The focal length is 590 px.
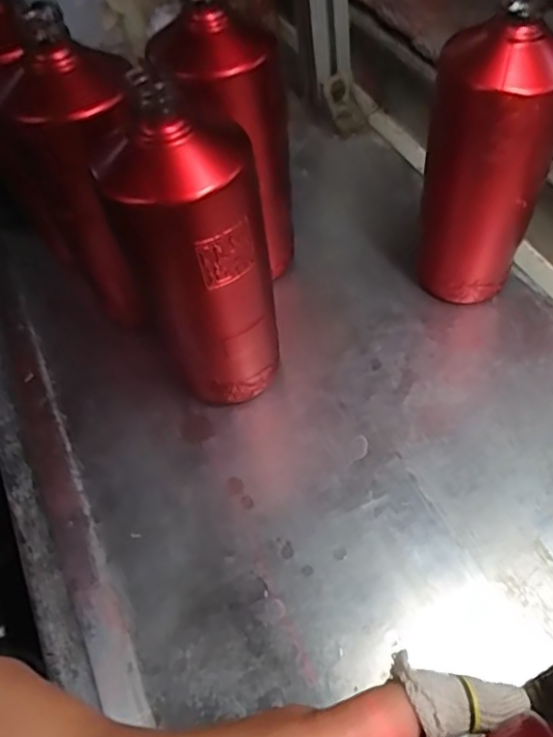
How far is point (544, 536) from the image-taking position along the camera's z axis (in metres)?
0.350

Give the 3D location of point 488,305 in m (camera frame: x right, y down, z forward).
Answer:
(0.172, -0.050, 0.467)

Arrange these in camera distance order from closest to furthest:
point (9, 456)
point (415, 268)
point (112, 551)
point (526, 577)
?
point (526, 577)
point (112, 551)
point (9, 456)
point (415, 268)

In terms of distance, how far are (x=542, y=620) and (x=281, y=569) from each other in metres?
0.153

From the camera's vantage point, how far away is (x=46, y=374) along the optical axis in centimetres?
46.4

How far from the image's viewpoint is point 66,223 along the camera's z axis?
0.433 meters

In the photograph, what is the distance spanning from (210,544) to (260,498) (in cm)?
4.2

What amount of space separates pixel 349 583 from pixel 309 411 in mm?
126

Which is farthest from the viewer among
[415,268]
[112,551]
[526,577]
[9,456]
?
[415,268]

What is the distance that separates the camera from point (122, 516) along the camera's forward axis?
15.26 inches

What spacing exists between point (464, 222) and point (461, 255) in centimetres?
2.9

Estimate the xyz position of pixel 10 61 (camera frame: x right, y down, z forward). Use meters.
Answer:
(-0.168, -0.196, 0.402)

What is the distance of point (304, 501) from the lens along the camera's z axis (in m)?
0.382

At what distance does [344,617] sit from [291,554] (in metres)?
0.049

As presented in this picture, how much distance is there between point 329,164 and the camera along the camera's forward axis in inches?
24.85

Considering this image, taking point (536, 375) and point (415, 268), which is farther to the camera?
point (415, 268)

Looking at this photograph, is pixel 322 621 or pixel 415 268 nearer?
pixel 322 621

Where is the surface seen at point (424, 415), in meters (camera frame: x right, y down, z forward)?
(0.106, 0.034, 0.413)

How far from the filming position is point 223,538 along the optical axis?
371 millimetres

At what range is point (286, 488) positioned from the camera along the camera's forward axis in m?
0.388

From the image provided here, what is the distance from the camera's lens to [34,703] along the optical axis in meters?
0.228

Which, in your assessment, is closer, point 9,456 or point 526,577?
point 526,577

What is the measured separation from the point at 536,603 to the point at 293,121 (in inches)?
21.59
